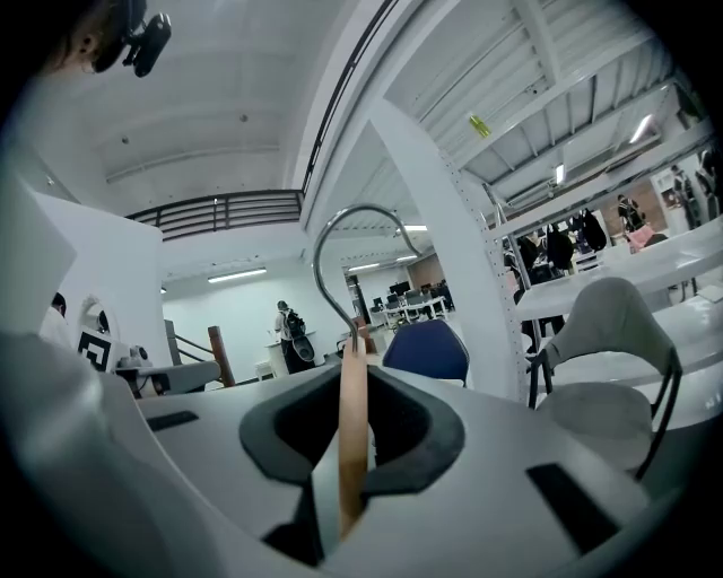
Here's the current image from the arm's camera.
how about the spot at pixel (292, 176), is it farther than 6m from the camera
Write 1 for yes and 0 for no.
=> 0
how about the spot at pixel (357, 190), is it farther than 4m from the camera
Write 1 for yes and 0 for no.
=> 0
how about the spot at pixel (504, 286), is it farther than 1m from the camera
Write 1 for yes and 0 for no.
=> 0
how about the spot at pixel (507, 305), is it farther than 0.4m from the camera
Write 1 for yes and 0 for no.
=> 1
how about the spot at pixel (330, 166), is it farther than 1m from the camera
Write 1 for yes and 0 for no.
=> 1
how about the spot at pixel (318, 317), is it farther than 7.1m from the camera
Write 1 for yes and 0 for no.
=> 0
